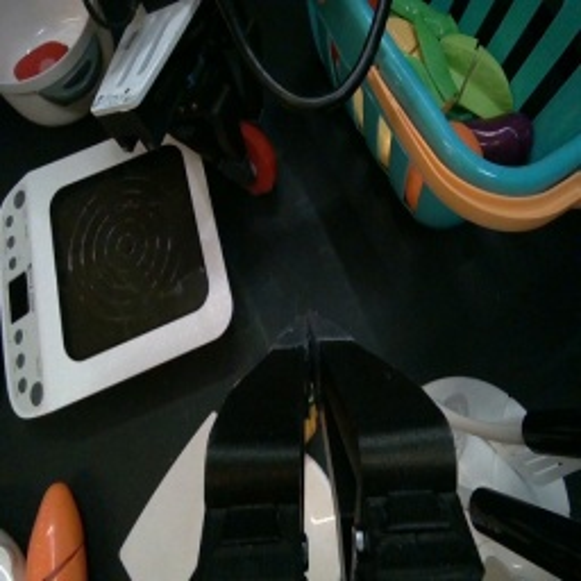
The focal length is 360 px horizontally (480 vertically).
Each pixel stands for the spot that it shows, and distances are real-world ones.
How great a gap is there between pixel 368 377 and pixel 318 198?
0.229 m

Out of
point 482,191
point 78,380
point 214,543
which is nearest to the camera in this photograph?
point 214,543

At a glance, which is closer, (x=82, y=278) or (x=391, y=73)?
(x=391, y=73)

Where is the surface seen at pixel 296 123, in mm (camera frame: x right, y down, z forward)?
(3, -114, 328)

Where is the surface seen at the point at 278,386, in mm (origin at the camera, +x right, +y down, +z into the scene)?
(-4, 19, 92)

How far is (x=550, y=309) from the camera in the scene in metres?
0.279

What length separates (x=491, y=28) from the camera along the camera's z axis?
0.293 metres

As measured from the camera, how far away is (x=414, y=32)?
27.4 cm

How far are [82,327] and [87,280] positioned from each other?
2.8cm

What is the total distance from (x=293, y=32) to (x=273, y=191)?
138 millimetres

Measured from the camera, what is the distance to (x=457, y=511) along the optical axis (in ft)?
0.231

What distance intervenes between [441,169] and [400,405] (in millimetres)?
128

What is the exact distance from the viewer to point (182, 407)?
0.269 metres

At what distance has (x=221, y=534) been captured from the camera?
0.226ft

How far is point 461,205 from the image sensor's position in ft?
0.589

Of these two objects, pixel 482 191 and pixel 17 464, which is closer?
pixel 482 191

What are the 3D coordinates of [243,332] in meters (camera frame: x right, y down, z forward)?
(-0.038, 0.026, 0.281)

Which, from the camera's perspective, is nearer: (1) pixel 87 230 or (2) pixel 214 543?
(2) pixel 214 543

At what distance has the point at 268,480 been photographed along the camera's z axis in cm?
7.1

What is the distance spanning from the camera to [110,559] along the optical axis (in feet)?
0.802

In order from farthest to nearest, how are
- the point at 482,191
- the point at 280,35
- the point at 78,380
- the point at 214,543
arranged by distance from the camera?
the point at 280,35, the point at 78,380, the point at 482,191, the point at 214,543

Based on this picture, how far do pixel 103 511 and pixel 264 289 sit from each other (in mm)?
168

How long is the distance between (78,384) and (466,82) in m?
0.346
